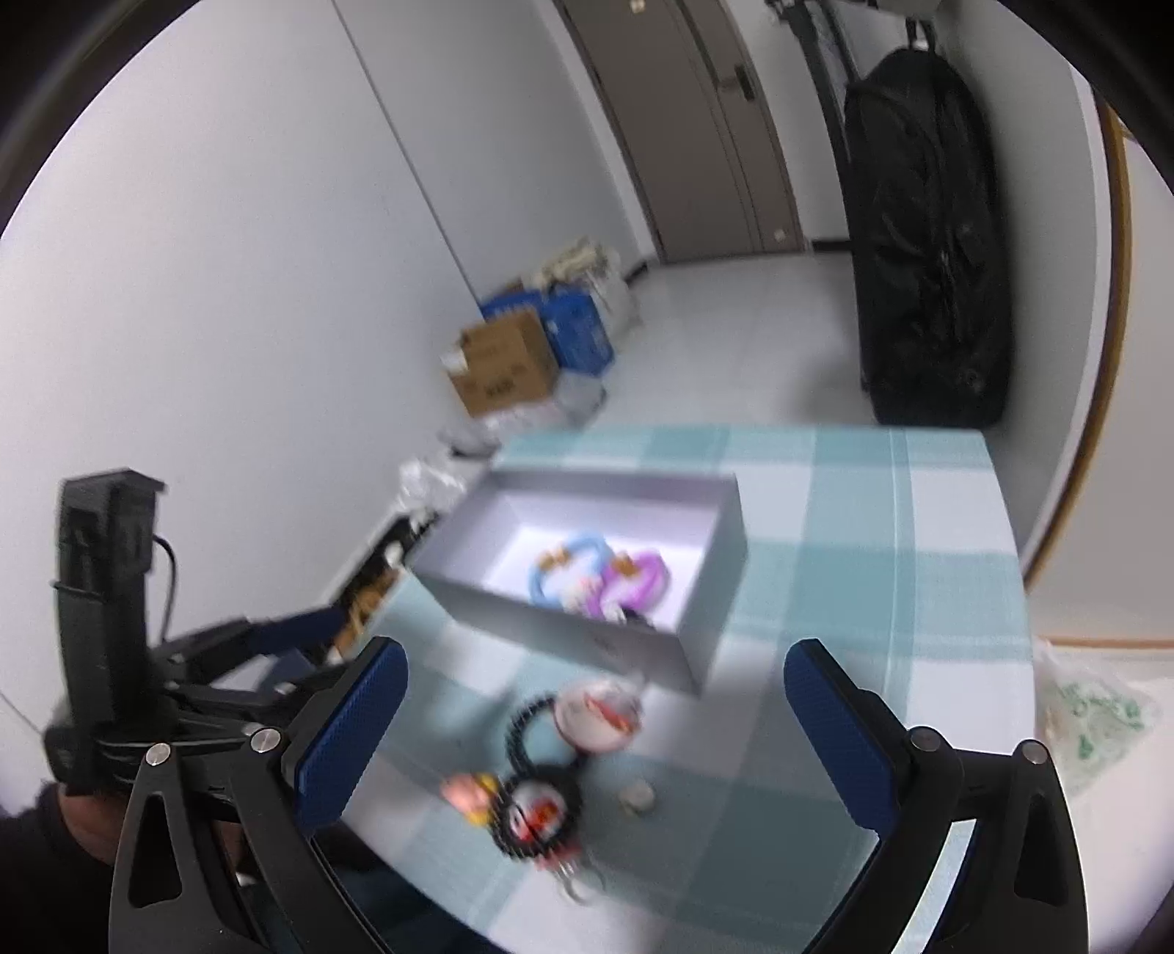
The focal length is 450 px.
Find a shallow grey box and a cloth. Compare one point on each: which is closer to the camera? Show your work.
Shallow grey box: at (475, 561), depth ≈ 31.7 cm
Cloth: at (882, 548), depth ≈ 22.9 cm
Compare the depths: 22.9 < 31.7
Closer to the camera: cloth
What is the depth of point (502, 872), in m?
0.165
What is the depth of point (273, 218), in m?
0.704
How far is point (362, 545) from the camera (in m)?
1.084
